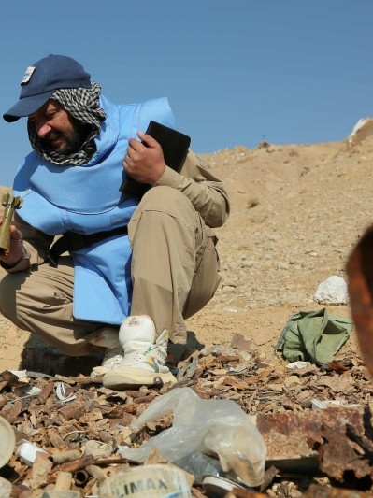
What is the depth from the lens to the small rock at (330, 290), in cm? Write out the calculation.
Edges: (313, 294), (347, 294)
True size parallel to the image plane ≈ 25.7 cm
Apparent size = 347 - 313 = 34 px
Focal length ≈ 730 px
Depth = focal length × true size / apparent size = 730 × 25.7 / 34 = 551.8 cm
